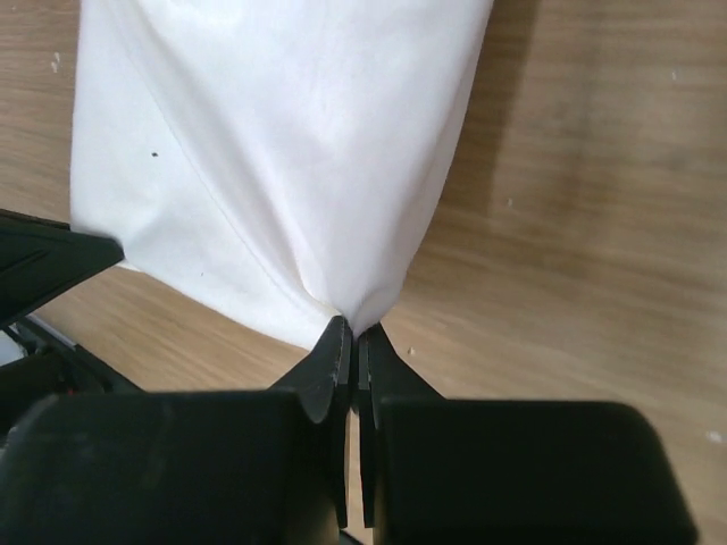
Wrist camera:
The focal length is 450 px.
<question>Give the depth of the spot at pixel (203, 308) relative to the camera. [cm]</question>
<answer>29.7 cm</answer>
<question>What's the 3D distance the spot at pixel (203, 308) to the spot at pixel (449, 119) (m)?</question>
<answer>0.210 m</answer>
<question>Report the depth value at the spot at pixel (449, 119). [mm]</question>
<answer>159 mm</answer>
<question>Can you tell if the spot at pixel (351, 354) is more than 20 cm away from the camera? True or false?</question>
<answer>false</answer>
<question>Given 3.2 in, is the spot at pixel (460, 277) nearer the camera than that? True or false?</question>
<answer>false</answer>
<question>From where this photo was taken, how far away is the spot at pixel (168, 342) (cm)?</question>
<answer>34.0 cm</answer>
